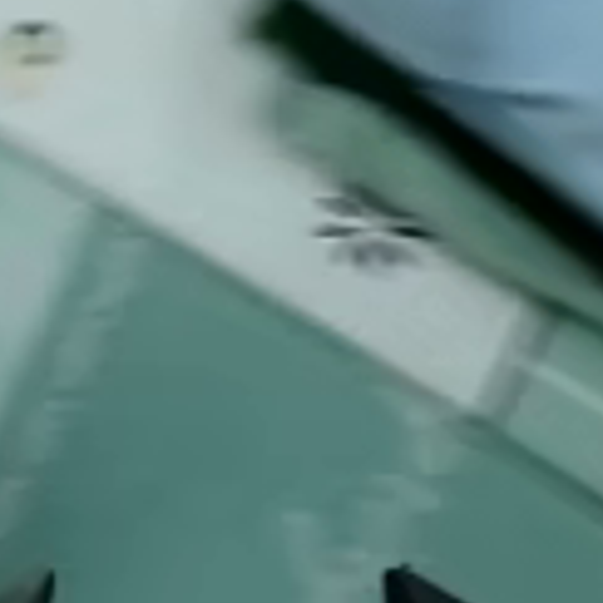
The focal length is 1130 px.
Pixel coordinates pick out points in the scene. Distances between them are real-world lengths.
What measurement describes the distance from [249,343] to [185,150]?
77 mm

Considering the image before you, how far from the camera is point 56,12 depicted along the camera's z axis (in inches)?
17.49

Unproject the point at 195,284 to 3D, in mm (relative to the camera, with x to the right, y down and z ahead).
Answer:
(-38, -6, 407)

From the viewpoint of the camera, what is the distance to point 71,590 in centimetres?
39.2

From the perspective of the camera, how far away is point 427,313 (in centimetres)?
38.5

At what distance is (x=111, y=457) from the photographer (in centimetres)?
39.8

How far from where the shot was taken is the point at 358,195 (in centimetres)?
40.1

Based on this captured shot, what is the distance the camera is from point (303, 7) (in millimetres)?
420

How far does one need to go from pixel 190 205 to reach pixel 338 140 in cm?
5.8

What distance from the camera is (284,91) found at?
414 millimetres

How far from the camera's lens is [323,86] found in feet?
1.326

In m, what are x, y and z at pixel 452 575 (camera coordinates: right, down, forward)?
(0.049, 0.089, 0.366)

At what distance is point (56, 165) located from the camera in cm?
43.2

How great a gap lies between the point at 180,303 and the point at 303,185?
61 millimetres

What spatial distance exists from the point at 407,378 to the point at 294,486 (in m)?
0.053

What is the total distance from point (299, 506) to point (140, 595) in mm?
64

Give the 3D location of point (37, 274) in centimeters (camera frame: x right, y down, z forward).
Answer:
(-10.0, -1.0, 42.3)

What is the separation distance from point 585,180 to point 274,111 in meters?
0.115
